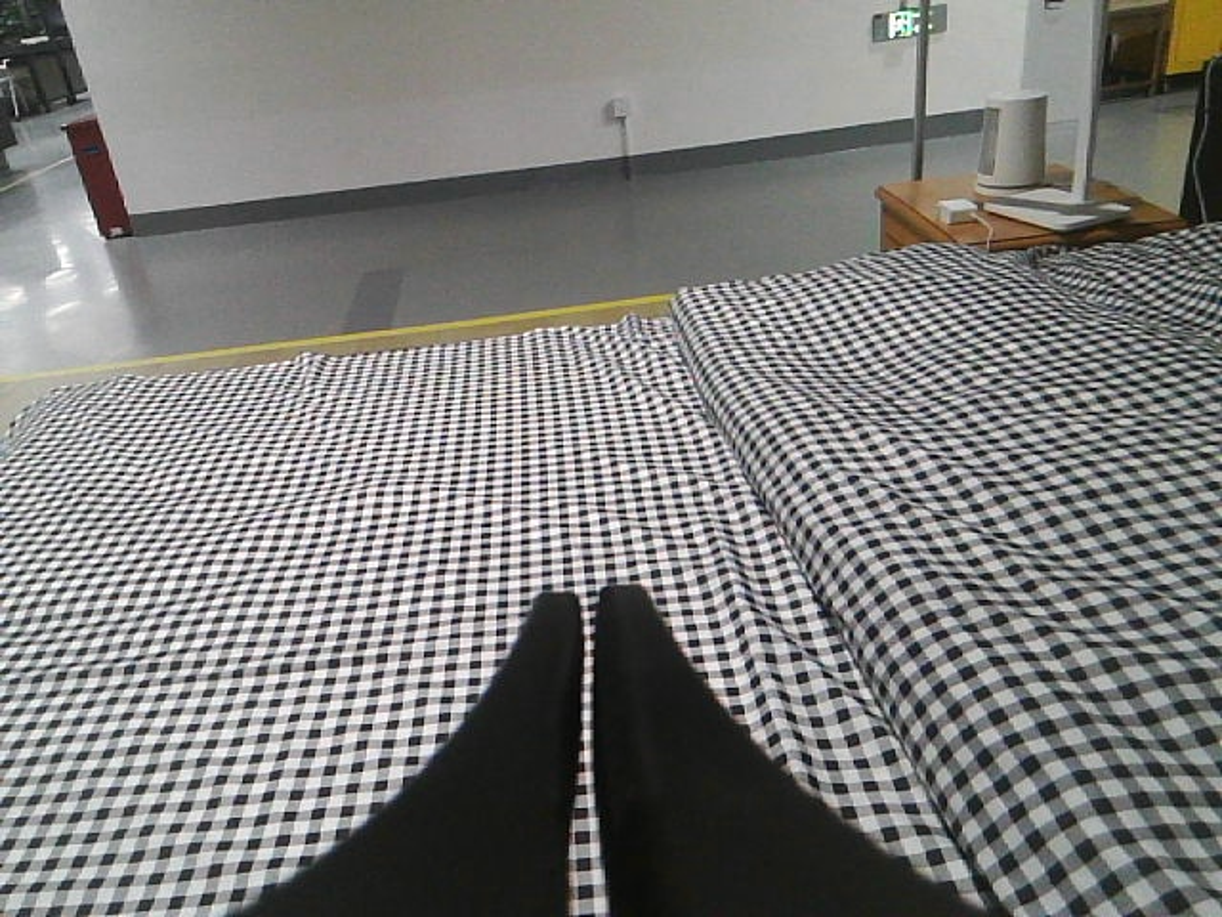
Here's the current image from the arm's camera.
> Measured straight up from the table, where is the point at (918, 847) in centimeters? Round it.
0
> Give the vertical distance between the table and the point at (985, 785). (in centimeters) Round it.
5
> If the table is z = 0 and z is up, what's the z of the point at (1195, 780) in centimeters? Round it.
7
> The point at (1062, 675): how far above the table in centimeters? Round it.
8
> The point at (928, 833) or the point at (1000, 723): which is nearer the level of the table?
point at (928, 833)
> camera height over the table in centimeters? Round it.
51
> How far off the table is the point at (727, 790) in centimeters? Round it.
45
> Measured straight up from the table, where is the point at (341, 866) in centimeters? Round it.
45
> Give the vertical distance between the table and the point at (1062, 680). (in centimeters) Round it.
8
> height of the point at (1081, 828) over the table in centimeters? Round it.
7
